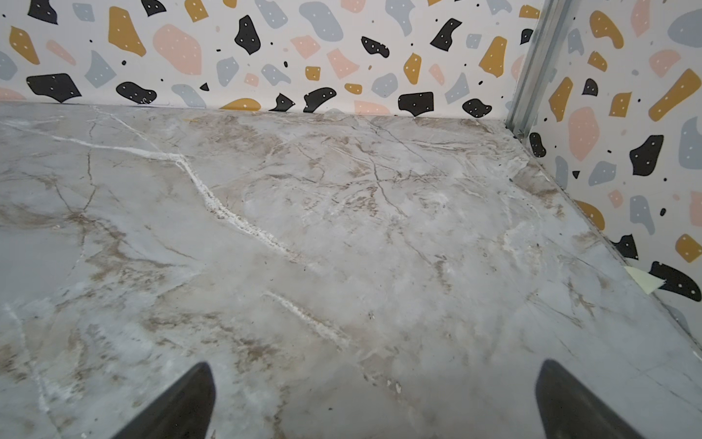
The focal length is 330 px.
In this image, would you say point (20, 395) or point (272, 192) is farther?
point (272, 192)

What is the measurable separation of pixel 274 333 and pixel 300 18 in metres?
0.367

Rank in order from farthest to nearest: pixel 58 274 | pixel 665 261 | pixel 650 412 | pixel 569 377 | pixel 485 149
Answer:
pixel 485 149
pixel 665 261
pixel 58 274
pixel 650 412
pixel 569 377

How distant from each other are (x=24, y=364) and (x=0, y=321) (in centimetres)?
4.0

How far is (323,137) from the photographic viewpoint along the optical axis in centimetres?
40.1

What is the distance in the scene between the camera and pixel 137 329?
22.1 cm

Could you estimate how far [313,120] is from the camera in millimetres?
430

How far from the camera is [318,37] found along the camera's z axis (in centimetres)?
42.8

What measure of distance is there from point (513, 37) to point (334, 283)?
0.412 meters

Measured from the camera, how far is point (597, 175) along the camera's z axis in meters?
0.364

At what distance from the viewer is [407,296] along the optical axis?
24.2 centimetres

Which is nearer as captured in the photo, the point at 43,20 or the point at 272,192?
the point at 272,192

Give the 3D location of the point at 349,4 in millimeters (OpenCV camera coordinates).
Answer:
(-2, -258, 403)

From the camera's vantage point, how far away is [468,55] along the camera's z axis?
1.450 feet

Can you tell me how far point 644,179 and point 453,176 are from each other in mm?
191

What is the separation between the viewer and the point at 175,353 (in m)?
0.210

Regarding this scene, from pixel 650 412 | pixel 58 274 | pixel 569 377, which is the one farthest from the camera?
pixel 58 274

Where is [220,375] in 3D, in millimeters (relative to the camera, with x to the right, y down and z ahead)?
(-74, 82, 202)

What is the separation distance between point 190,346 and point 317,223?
0.124 meters

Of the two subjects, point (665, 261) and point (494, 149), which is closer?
point (665, 261)

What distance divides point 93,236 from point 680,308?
19.88 inches

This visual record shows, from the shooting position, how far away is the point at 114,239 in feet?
0.895

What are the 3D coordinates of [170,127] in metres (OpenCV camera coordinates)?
(-0.211, -0.102, 0.398)
